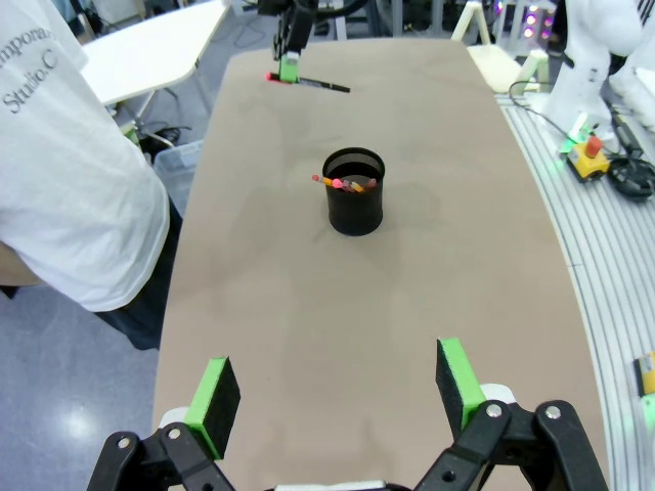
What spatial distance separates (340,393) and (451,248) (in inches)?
10.09

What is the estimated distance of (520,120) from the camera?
2.715ft

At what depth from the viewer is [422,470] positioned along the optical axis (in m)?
0.375

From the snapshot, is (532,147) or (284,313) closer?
(284,313)

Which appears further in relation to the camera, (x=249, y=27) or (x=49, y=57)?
(x=249, y=27)

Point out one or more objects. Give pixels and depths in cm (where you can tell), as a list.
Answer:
- pinkish-brown pen (349, 187): 44.5 cm
- red stop button (591, 153): 66.9 cm
- white T-shirt (61, 174): 44.0 cm
- black pen (324, 85)

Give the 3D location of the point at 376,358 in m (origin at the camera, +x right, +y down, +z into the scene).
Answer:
(0.056, 0.129, 0.449)

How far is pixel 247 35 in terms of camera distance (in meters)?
2.800

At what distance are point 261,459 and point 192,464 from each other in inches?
14.47

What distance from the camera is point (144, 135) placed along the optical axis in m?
1.987

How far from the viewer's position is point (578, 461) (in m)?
0.067

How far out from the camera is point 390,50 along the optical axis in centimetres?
79.4

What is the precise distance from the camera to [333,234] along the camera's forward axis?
546 millimetres

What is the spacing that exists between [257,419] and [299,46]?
0.493 meters

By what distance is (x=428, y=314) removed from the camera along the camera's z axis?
471mm

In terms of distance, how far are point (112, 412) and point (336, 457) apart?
1.403 m

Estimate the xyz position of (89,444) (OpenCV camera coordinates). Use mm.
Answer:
(-1071, 838, 1243)

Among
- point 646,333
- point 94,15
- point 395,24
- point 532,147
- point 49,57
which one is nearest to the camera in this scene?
point 49,57
